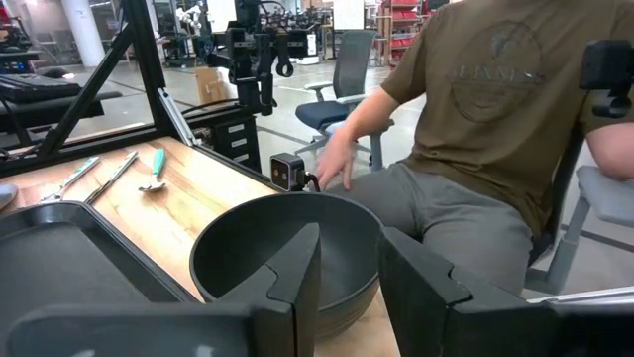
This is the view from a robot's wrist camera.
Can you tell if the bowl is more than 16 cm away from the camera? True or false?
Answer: True
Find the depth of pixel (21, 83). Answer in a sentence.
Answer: I'd say 84.4 cm.
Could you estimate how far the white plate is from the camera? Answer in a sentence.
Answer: There isn't a white plate in this view.
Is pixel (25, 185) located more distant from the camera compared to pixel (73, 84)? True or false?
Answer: False
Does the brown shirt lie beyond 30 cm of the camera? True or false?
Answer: True
